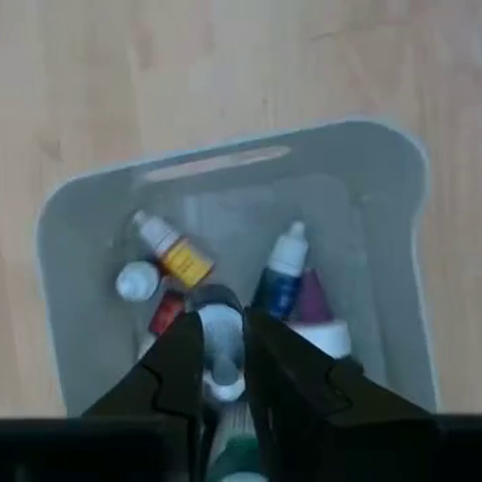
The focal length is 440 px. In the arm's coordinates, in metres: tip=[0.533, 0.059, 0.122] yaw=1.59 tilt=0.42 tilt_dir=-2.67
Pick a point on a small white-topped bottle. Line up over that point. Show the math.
Small white-topped bottle: at (222, 382)
Going straight down, the gripper lands at: (217, 321)
Gap right in the image ~ 0.002 m
Gap up in the image ~ -0.013 m
Image right, in the arm's axes = (cos(yaw), sin(yaw)) = (cos(1.59), sin(1.59)) = (-0.019, 1.000)
Image up, in the arm's axes = (-sin(yaw), cos(yaw)) = (-1.000, -0.019)
Move = gap right * image right + gap up * image up = 0.002 * (-0.019, 1.000) + (-0.013) * (-1.000, -0.019) = (0.013, 0.002) m
Target = tip + move = (0.533, 0.059) + (0.013, 0.002) = (0.546, 0.061) m
Distance to move = sqrt(0.013**2 + 0.002**2) = 0.013 m
Lined up to begin with (within 0.02 m)? 0.013 < 0.02, so yes
